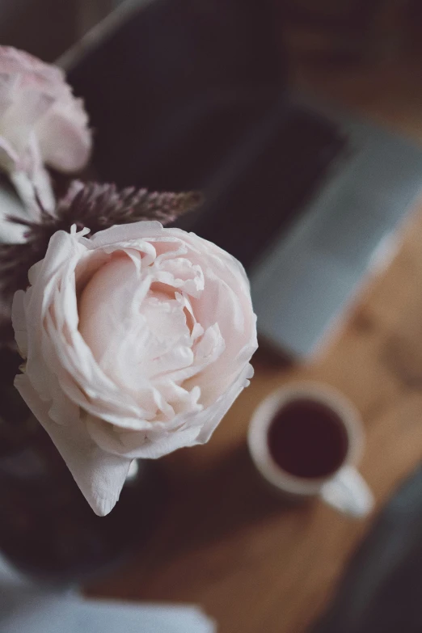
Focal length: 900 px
width (the mug handle): 1 in
distance from the mug handle at <348, 493> to the dark coffee in mug at <307, 439>: 2 in
true width of the white coffee mug at <336, 481>: 3 in
estimated depth of the white coffee mug at <336, 481>: 25 in
